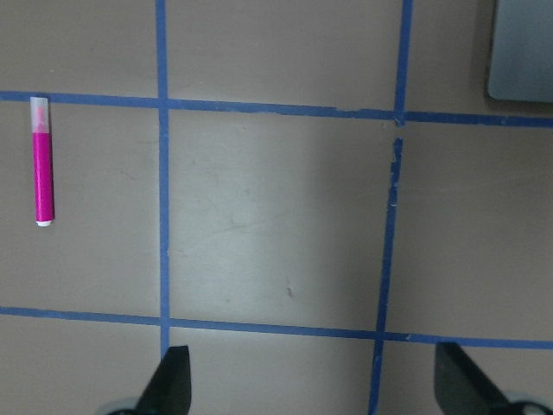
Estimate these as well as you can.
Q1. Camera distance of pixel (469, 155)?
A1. 41.0 cm

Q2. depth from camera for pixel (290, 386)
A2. 46.5 cm

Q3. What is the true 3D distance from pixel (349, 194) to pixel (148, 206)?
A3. 21.5 cm

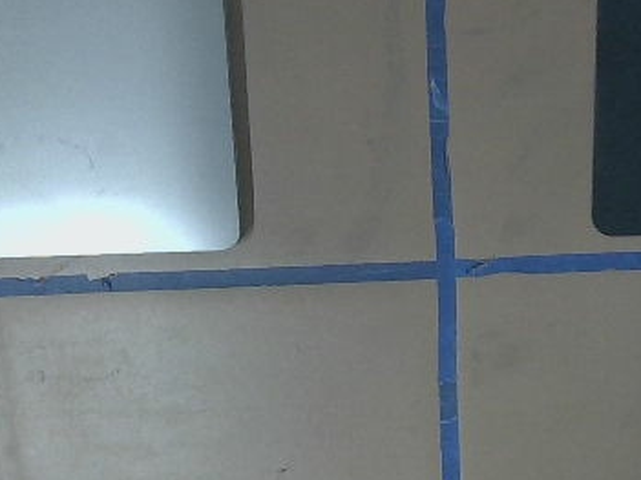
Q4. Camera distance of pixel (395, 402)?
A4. 45.8 cm

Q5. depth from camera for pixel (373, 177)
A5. 44.5 cm

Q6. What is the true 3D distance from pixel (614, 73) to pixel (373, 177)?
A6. 13.3 cm

